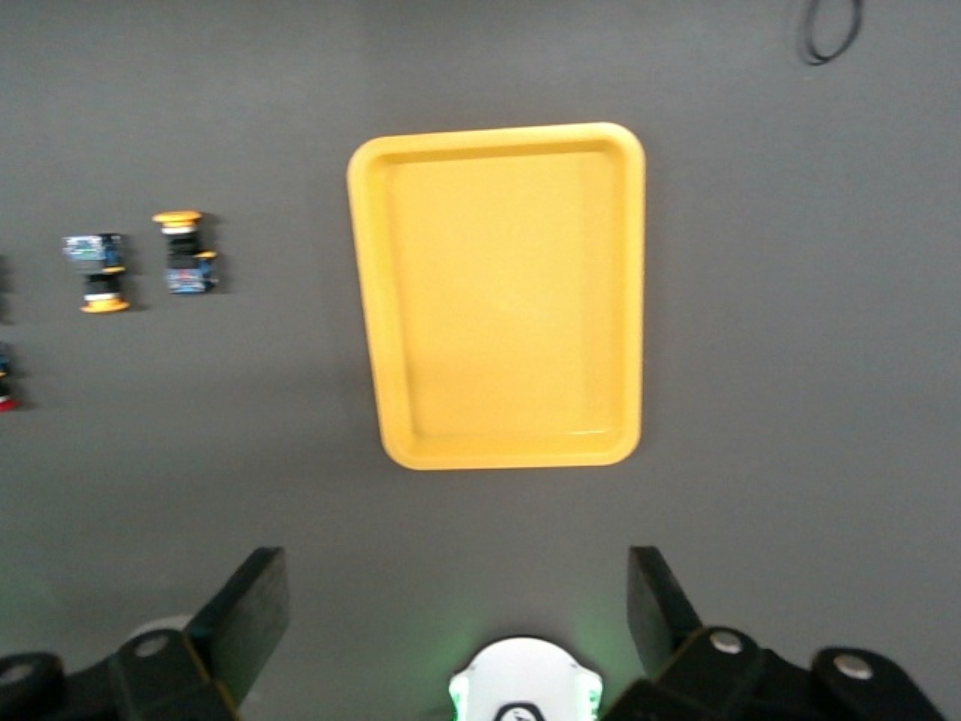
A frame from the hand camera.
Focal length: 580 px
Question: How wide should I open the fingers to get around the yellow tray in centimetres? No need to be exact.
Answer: 27 cm.

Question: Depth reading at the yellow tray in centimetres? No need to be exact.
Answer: 57 cm.

